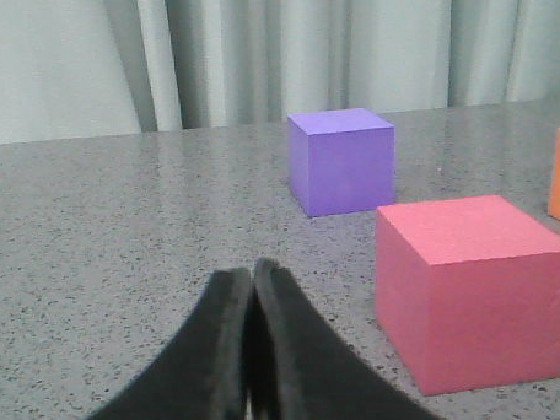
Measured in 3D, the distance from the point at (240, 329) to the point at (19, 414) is 19cm.
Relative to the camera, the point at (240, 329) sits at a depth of 10cm.
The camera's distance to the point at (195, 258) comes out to 37cm.
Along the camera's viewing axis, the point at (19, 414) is 25cm out.
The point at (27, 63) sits 59cm from the camera.
